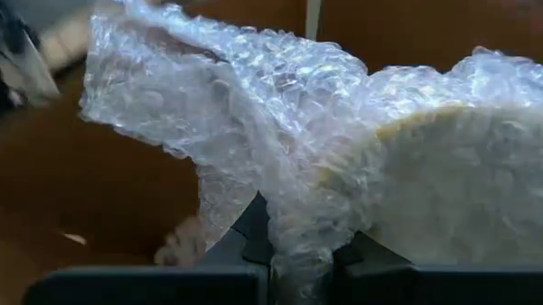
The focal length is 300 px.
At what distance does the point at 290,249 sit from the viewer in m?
0.068

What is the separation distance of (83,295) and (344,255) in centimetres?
4.7

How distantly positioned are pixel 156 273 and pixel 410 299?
0.031 meters

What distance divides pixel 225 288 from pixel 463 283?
2.8cm

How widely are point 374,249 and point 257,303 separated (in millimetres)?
39

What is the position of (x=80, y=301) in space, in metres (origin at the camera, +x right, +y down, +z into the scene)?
(-0.023, 0.018, 0.035)

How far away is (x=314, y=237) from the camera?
70mm

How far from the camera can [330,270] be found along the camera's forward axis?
0.064 meters

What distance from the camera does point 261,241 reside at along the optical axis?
0.221 ft

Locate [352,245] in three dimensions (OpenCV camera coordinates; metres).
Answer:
(0.018, 0.021, 0.068)

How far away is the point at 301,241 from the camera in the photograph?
69mm

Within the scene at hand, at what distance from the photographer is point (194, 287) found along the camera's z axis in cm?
3.5

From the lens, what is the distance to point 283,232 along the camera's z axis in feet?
0.232

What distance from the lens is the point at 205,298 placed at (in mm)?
35

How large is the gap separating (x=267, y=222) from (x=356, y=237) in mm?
22

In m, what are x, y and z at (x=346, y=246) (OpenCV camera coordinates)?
(0.017, 0.021, 0.067)

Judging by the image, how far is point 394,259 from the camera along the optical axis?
6.2 centimetres
